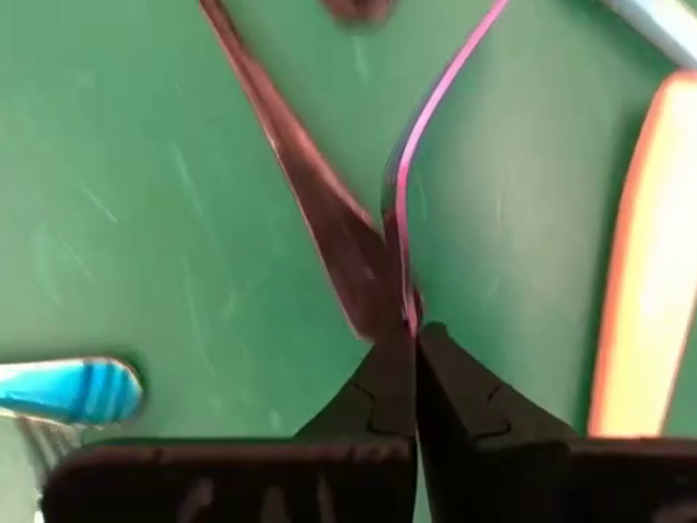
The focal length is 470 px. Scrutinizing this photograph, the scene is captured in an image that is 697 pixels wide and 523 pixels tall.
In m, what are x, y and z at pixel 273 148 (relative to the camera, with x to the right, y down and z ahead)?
(-0.020, -0.031, 0.130)

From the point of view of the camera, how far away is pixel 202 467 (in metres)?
0.034

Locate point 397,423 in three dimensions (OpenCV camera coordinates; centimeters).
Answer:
(0.7, 2.1, 6.2)

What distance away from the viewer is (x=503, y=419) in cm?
6.2

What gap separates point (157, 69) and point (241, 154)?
3.6cm

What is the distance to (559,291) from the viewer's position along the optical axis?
123mm

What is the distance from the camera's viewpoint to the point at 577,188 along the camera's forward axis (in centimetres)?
12.2

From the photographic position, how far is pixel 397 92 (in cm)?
12.6

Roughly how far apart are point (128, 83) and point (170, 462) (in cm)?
13.5

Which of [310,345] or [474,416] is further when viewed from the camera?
[310,345]

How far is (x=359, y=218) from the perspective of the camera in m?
0.129

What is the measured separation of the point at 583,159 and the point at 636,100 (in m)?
0.020

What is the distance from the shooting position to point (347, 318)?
5.20 inches

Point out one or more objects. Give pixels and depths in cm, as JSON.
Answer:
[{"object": "dark fork", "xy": [311, 189], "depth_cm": 13.1}]

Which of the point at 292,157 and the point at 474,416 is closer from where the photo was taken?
the point at 474,416

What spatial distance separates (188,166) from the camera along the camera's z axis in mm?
139

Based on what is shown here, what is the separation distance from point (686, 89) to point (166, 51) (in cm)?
13.7

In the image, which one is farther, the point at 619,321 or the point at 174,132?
the point at 174,132
